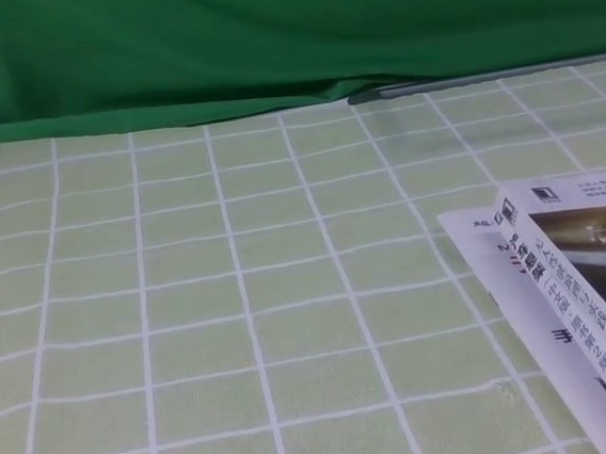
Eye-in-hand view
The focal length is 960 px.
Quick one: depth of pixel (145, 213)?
54.2 centimeters
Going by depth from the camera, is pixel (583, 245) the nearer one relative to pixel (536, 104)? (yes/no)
Yes
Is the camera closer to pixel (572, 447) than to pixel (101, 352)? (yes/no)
Yes
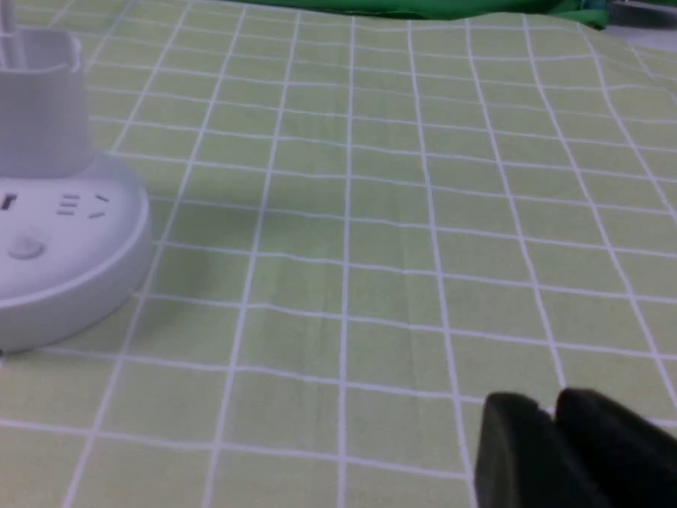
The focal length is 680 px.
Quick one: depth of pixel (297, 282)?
34.1 centimeters
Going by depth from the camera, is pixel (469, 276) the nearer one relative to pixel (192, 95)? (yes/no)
Yes
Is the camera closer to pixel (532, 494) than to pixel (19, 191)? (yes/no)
Yes
